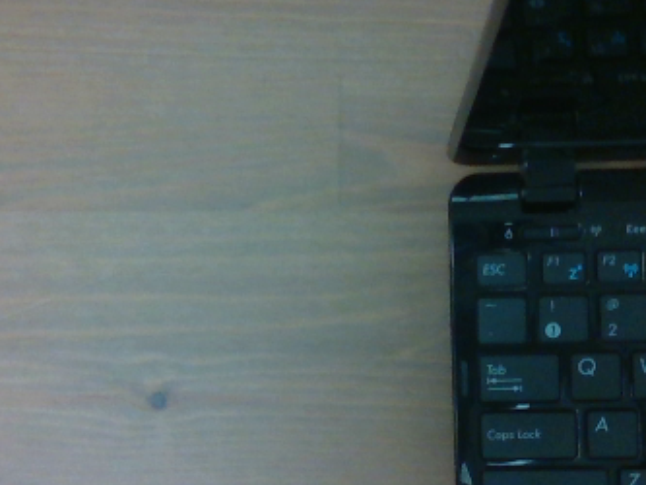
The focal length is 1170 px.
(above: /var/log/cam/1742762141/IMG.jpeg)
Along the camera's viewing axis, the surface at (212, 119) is 38.1cm out.
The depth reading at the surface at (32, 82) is 38.2cm.
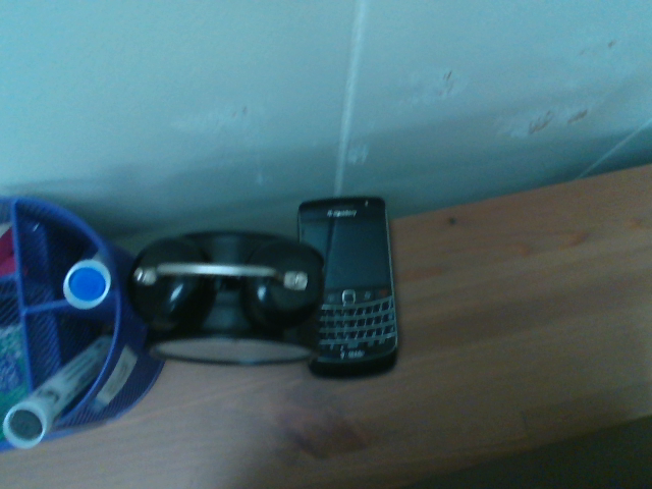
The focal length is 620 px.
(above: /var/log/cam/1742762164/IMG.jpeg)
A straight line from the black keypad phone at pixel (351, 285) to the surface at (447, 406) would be 9.9cm long.
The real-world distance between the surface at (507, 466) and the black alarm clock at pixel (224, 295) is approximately 21.3cm.
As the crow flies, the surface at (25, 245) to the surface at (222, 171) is 11.3cm.
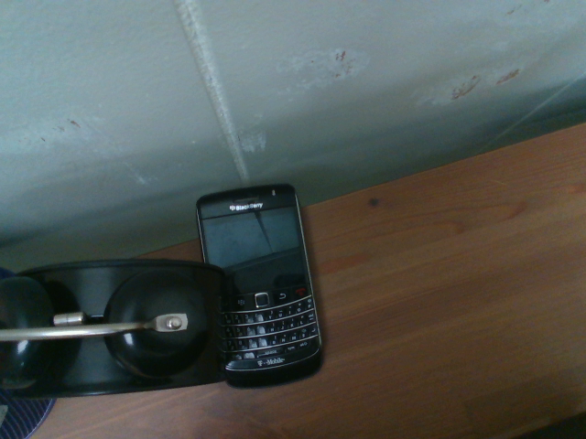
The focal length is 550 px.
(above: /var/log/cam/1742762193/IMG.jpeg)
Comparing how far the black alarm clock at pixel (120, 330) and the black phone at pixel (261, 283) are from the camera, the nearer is the black alarm clock.
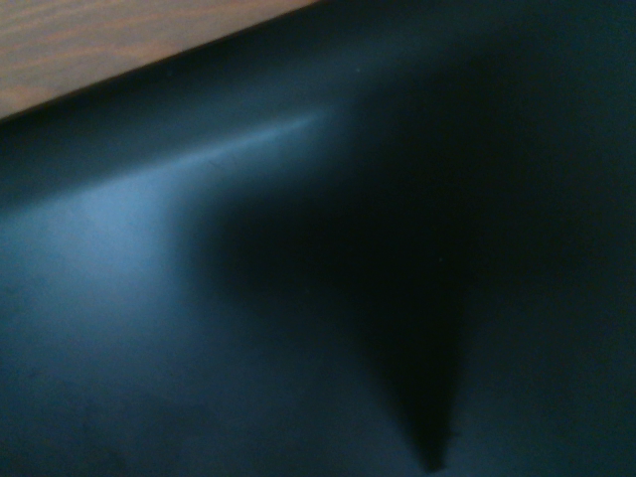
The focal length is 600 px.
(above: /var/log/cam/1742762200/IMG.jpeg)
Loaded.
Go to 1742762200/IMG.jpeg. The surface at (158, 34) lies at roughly 17.1cm from the camera.
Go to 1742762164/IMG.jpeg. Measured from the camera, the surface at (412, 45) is 26.7cm away.
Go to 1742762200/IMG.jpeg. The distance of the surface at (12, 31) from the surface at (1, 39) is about 0.4cm.
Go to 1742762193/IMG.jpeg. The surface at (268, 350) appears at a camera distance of 31.2cm.
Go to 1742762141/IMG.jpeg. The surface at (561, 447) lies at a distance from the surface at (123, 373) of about 13.9cm.
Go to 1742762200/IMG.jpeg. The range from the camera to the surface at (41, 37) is 17.1cm.
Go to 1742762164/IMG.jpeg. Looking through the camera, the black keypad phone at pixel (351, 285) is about 39.7cm away.
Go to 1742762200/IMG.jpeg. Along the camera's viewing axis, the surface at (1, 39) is 17.1cm out.
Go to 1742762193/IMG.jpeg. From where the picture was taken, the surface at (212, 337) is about 25.5cm away.
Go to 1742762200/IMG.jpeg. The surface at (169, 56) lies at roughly 17.2cm from the camera.
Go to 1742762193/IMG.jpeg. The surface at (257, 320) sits 31.2cm from the camera.
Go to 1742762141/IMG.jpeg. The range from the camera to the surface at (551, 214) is 33.9cm.
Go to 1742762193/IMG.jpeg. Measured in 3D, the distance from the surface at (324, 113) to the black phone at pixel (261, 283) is 10.3cm.
